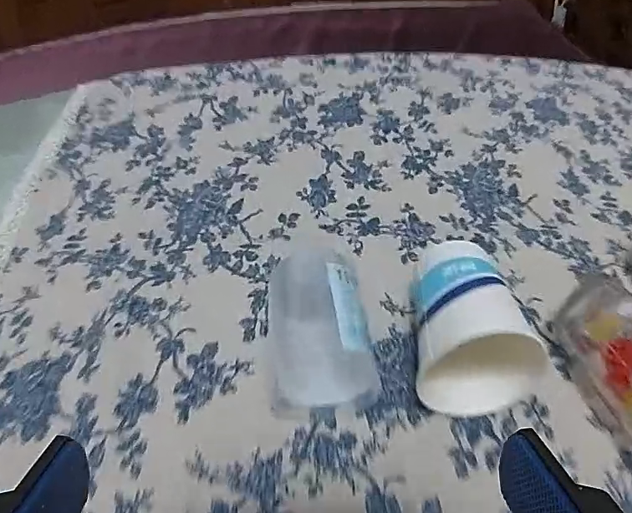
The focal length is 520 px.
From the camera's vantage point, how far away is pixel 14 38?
3.709 feet

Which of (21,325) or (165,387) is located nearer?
(165,387)

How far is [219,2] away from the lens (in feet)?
3.73

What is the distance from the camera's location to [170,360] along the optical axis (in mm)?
309

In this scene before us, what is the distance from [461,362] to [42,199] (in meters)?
0.39

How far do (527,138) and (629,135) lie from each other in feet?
0.48

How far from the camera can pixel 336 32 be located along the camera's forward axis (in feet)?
3.21

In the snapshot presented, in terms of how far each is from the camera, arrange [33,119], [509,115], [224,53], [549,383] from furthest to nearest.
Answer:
1. [224,53]
2. [33,119]
3. [509,115]
4. [549,383]

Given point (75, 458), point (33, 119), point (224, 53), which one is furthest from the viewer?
point (224, 53)

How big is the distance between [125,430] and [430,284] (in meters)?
0.20

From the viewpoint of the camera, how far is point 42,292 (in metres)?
0.35

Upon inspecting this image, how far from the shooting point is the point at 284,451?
264 mm

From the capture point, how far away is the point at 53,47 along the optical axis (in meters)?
1.08

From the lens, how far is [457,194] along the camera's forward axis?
418mm

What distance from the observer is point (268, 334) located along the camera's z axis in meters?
0.32

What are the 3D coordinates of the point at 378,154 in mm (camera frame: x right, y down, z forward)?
(57, -92, 459)

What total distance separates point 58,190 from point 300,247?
25.0 cm

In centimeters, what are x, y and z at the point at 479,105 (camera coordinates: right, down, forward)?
(17.9, -16.7, 52.7)

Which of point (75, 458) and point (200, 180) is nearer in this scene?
point (75, 458)

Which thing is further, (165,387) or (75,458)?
(165,387)

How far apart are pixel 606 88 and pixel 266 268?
53.0 centimetres

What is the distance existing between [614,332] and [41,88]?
3.429 ft

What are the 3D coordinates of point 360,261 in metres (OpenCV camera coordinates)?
(0.032, 0.004, 0.364)
